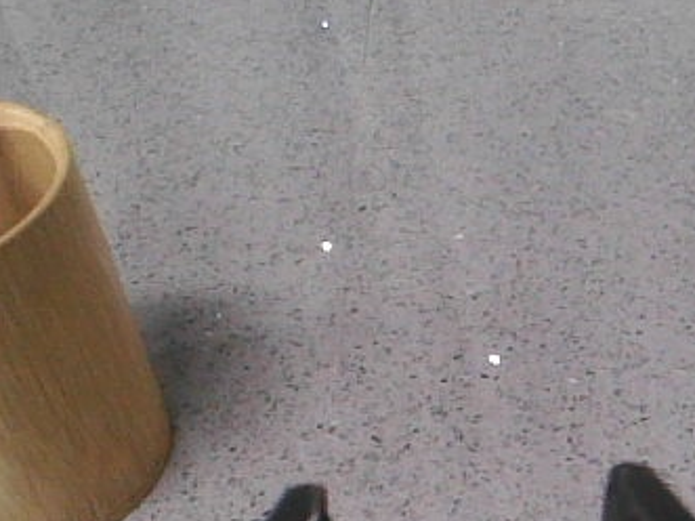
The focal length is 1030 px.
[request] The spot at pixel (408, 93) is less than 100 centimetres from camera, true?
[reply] yes
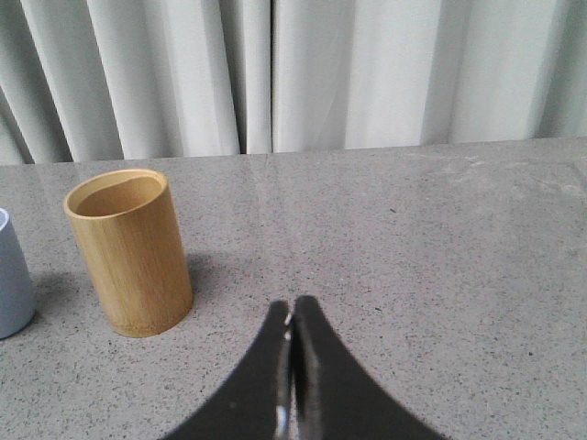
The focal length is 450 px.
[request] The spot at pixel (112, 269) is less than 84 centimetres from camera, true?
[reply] yes
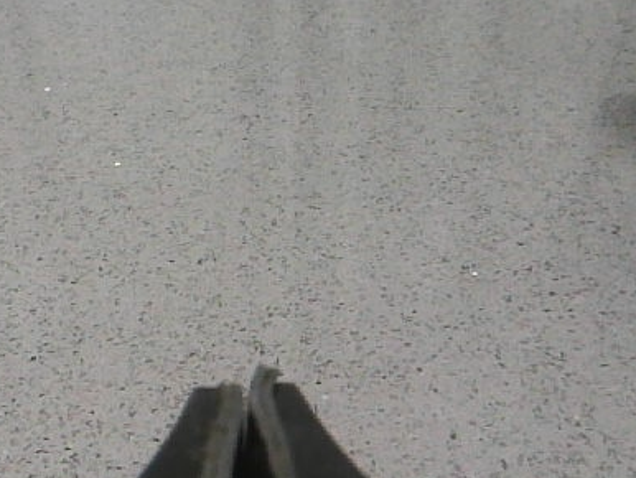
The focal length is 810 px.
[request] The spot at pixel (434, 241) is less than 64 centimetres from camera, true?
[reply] yes
